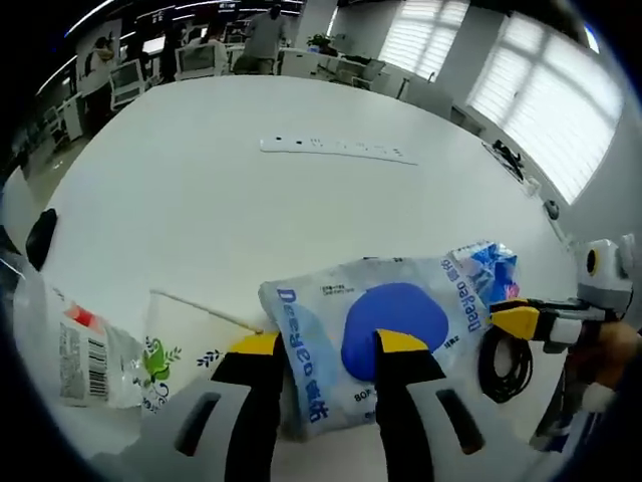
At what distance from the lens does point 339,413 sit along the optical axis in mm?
109

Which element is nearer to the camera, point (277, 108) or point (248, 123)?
point (248, 123)

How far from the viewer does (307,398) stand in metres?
0.11

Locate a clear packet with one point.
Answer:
(75, 356)

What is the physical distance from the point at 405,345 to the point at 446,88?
3.25 meters

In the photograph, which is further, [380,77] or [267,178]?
[380,77]

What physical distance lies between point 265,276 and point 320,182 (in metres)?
0.14

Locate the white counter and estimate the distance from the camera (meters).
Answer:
[251, 211], 0.205 meters

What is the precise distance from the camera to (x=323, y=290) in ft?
0.53

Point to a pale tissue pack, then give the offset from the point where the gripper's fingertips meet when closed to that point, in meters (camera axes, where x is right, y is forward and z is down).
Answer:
[368, 329], offset (0.033, 0.027, 0.019)

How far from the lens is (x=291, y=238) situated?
19.9 cm

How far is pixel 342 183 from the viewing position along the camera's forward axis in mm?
270

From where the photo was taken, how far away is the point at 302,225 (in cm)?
21.1

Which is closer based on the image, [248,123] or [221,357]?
[221,357]

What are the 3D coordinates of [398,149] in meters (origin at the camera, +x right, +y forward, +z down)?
(0.146, 0.396, -0.188)

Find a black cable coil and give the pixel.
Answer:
[505, 367]

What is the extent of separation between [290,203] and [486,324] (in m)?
0.25

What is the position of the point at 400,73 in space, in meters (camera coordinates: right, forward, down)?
(1.209, 2.593, -2.768)

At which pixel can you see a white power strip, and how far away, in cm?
(336, 148), 32.4 cm

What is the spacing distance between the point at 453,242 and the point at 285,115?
0.38 metres

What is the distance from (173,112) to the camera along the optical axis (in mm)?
307

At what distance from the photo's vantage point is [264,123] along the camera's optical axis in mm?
329
